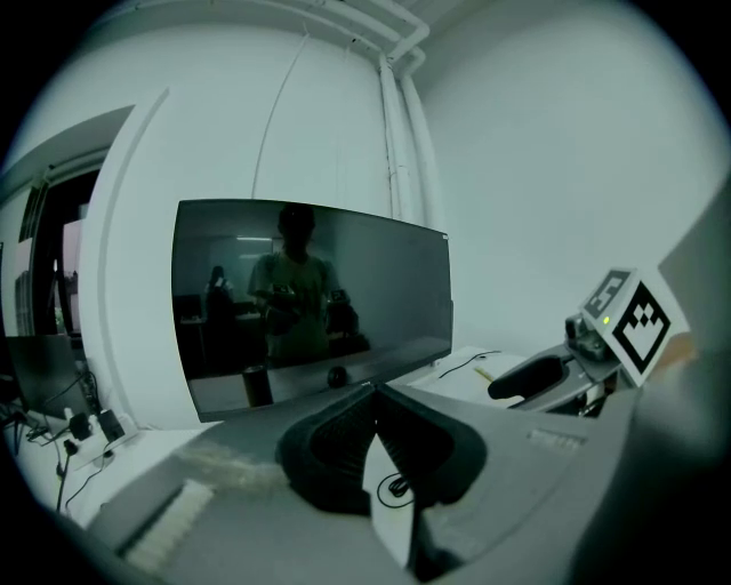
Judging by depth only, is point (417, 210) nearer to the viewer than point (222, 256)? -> No
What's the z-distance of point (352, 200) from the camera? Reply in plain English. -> It's about 22.5 inches away.
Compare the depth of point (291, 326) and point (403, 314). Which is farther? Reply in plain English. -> Probably point (403, 314).
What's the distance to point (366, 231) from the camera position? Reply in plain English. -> It's 12.9 inches away.
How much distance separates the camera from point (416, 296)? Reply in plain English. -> Its depth is about 15.7 inches.
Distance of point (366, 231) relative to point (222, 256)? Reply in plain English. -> Looks like 10.0 inches.
